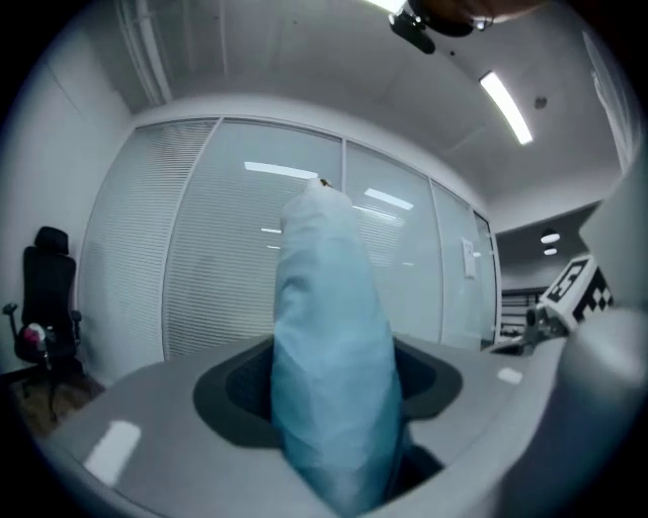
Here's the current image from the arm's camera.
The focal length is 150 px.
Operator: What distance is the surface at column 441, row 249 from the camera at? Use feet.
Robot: 4.4 feet, roughly.
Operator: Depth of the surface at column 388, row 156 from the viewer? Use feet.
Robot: The camera is 4.3 feet from the surface at column 388, row 156.
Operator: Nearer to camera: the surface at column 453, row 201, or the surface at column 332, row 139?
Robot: The surface at column 332, row 139, I think.
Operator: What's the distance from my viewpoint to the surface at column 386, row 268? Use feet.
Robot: 3.6 feet from the camera.
